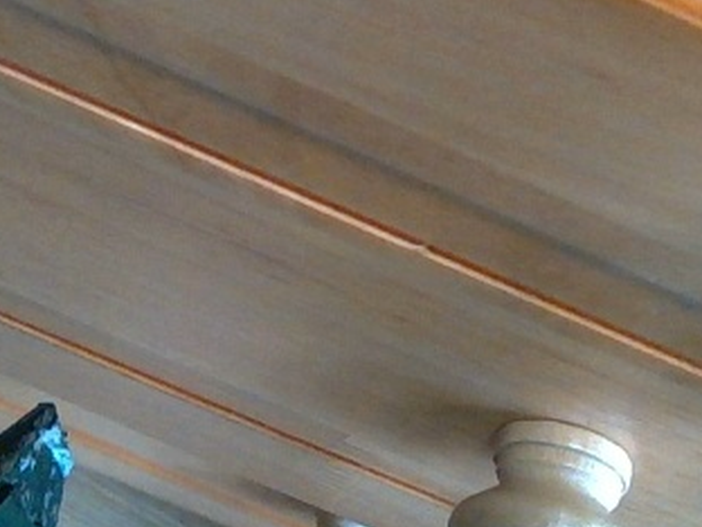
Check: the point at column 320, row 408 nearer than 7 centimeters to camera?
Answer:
No.
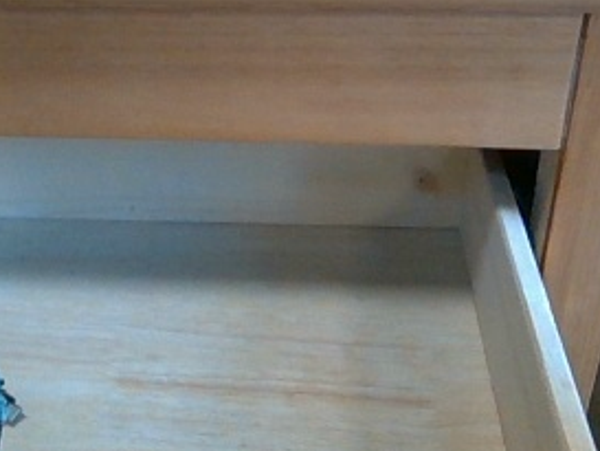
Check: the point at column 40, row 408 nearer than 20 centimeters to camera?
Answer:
No.
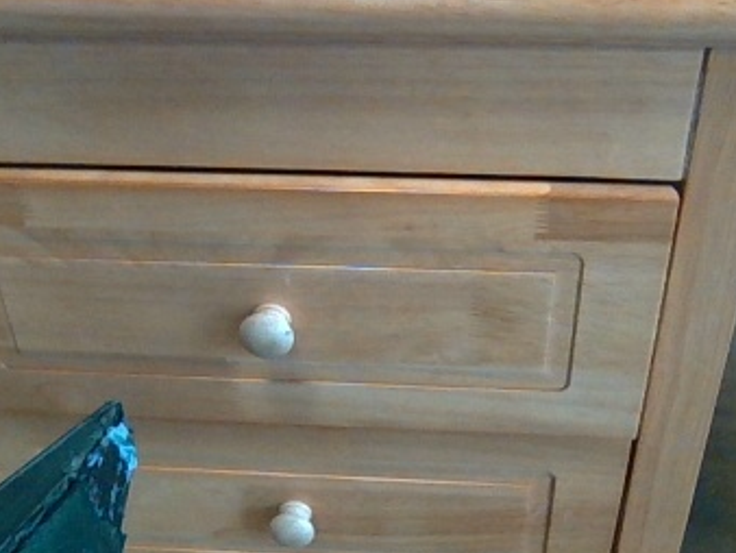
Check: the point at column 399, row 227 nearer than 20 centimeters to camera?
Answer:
No.
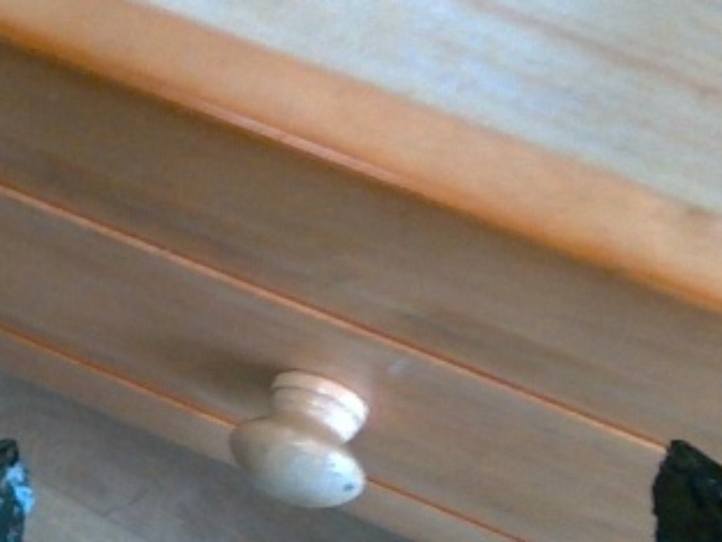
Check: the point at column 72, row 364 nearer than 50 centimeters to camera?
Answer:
Yes.
